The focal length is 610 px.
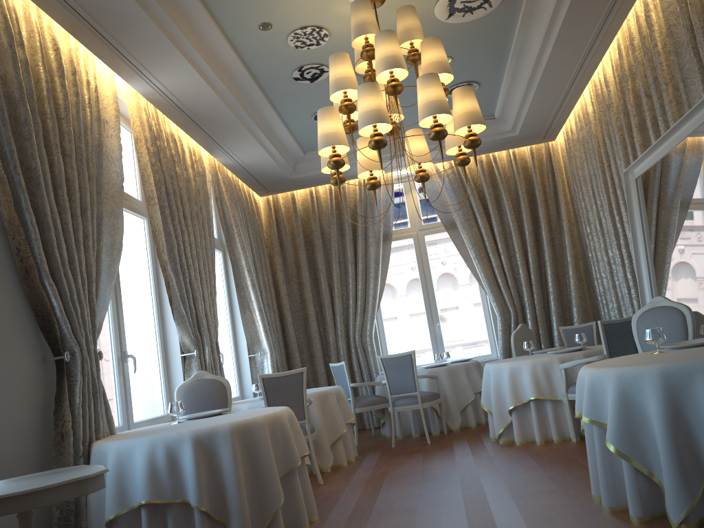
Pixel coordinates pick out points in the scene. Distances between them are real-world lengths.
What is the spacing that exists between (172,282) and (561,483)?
161 inches

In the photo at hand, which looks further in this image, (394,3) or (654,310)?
(394,3)

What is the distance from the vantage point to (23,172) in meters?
4.23

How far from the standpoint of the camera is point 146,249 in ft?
21.8

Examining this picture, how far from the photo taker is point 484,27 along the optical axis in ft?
21.1

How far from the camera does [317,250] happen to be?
1011 centimetres

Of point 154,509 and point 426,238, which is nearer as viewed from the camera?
point 154,509

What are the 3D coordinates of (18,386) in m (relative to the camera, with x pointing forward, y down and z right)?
(3.95, 0.80, -2.16)

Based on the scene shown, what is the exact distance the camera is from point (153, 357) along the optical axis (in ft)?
21.6

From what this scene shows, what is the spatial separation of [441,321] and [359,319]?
7.14 m

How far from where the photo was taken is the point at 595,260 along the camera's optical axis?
29.6ft

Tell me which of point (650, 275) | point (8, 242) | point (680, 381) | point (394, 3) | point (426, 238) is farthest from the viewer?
point (426, 238)

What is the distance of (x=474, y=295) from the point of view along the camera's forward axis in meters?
16.5

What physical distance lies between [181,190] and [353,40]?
294 cm

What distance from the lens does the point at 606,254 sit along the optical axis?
8.54m

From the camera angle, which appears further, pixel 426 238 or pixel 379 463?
pixel 426 238

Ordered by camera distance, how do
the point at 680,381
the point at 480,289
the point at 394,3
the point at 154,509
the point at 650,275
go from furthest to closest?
the point at 480,289
the point at 650,275
the point at 394,3
the point at 154,509
the point at 680,381

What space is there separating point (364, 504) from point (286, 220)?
647 cm

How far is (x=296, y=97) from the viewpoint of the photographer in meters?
7.41

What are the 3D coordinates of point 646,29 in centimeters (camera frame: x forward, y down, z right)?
(608, -234, 294)

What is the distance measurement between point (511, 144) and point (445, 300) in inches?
293

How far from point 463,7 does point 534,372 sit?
3.69 metres

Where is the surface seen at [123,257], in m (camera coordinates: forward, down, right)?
(6.79, -0.07, -2.55)
